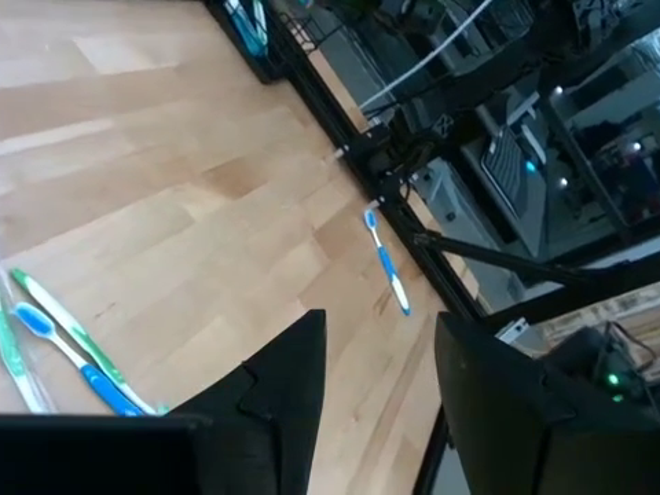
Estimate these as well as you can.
To find the green toothbrush at (24, 279) in a copy of this photo flipped top-to-bottom, should you look on the left or right?
Answer: left
In a left-to-right scan of the image, is the blue toothbrush at (36, 321) met before or after the midpoint?
Answer: before
